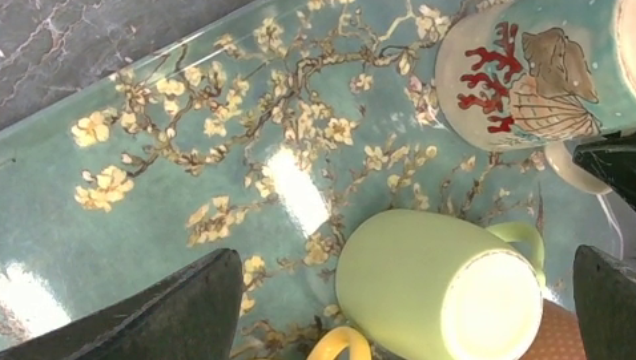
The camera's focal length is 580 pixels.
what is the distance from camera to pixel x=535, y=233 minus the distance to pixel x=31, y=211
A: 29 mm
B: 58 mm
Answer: B: 58 mm
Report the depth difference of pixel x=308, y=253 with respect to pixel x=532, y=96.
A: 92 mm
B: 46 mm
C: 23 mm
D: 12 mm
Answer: B: 46 mm
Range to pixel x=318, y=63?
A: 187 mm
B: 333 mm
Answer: B: 333 mm
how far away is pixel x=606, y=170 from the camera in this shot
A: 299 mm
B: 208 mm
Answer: A: 299 mm
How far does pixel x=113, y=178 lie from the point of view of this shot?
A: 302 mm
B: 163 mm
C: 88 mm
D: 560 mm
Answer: A: 302 mm
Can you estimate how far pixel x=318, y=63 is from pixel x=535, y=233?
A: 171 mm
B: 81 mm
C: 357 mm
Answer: A: 171 mm
